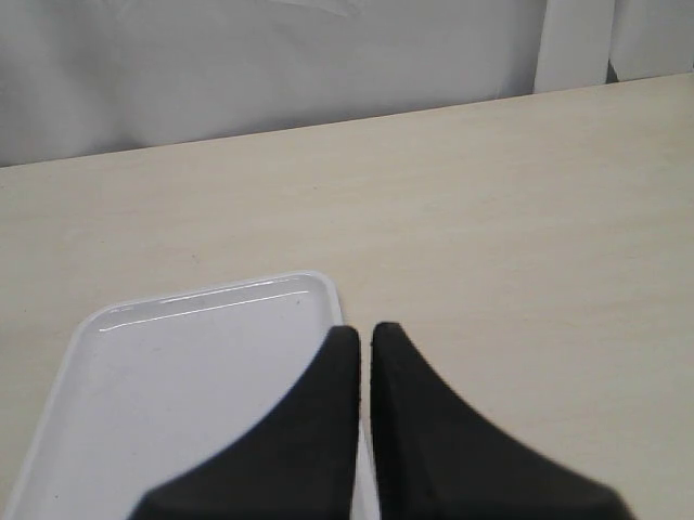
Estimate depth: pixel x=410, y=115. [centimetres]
68 centimetres
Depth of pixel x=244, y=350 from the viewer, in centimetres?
38 centimetres
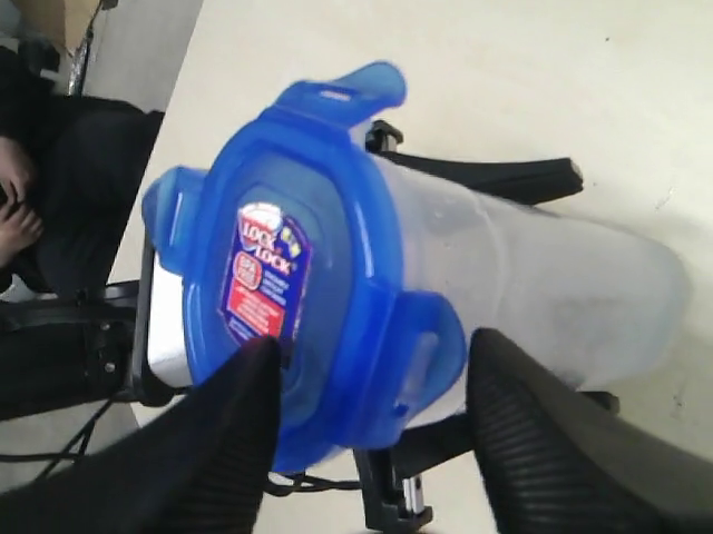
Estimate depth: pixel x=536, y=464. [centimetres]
8 centimetres
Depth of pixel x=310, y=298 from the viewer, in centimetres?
12 centimetres
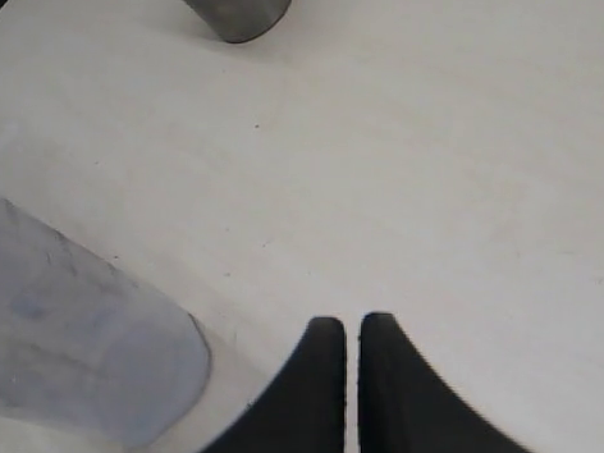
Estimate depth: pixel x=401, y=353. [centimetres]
10 centimetres
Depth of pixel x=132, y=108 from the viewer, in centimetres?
38 centimetres
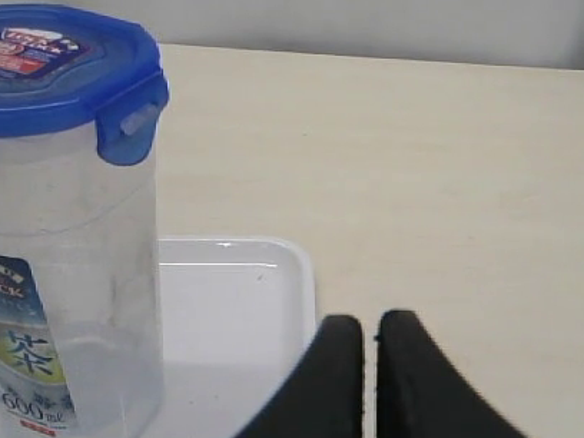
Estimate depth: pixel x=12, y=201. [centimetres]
22 centimetres
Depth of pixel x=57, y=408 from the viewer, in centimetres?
30 centimetres
